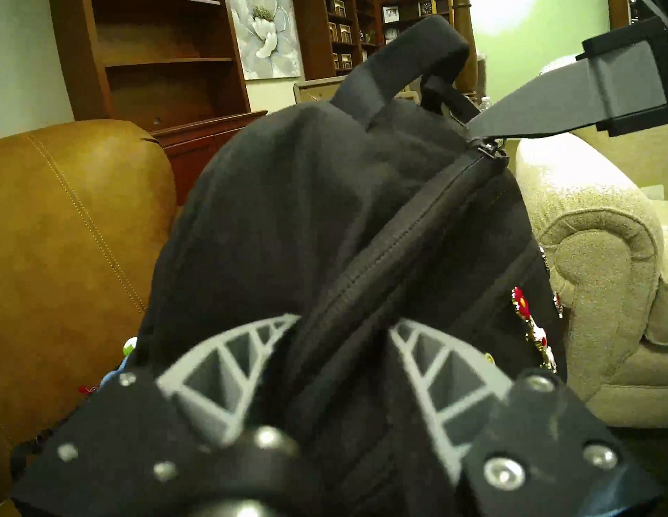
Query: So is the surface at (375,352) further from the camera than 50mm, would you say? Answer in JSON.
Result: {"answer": true}
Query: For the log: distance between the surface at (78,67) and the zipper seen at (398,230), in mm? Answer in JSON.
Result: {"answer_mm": 1721}
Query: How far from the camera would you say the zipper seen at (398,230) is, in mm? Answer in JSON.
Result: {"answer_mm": 116}
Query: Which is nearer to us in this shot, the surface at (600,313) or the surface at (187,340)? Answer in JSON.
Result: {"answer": "surface at (187,340)"}
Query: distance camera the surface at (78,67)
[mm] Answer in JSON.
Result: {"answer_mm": 1191}
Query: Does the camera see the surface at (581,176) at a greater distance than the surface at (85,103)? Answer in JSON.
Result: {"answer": false}
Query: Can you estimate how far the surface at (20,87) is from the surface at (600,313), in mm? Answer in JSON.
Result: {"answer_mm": 2059}
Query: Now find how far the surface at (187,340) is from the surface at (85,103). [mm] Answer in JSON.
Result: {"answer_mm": 1649}
